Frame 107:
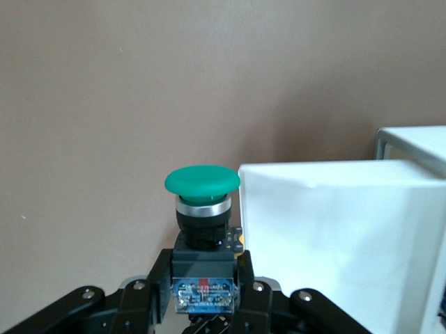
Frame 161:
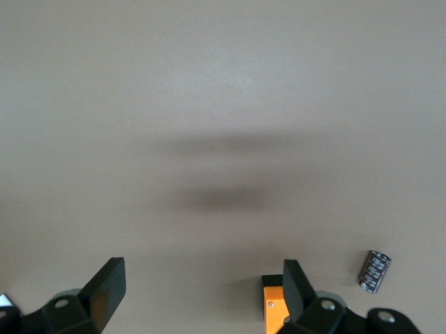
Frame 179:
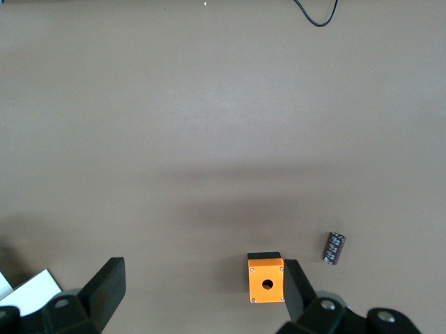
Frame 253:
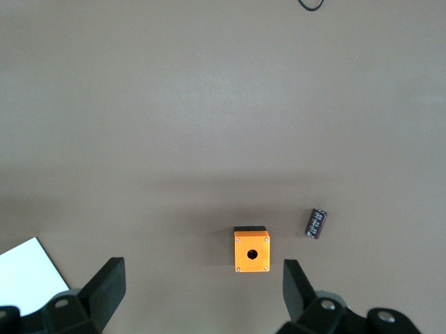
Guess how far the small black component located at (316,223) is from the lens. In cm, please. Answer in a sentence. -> The picture puts the small black component located at (316,223) at a depth of 58.5 cm.
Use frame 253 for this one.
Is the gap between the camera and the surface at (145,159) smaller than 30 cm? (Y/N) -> N
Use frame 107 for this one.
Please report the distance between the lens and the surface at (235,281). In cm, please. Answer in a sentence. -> Relative to the camera, the surface at (235,281) sits at a depth of 13.8 cm.
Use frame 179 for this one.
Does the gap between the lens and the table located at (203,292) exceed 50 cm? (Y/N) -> Y
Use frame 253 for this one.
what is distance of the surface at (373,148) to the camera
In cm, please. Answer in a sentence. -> From where the picture was taken, the surface at (373,148) is about 58.7 cm away.
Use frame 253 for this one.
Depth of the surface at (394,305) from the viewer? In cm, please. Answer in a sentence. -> The distance from the camera to the surface at (394,305) is 63.7 cm.
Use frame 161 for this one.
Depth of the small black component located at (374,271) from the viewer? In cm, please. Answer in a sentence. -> The small black component located at (374,271) has a depth from the camera of 42.7 cm.
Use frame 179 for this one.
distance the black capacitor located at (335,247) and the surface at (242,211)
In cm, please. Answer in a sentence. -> The straight-line distance between the black capacitor located at (335,247) and the surface at (242,211) is 20.6 cm.
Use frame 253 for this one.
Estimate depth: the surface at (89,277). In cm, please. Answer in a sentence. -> The depth of the surface at (89,277) is 62.6 cm.
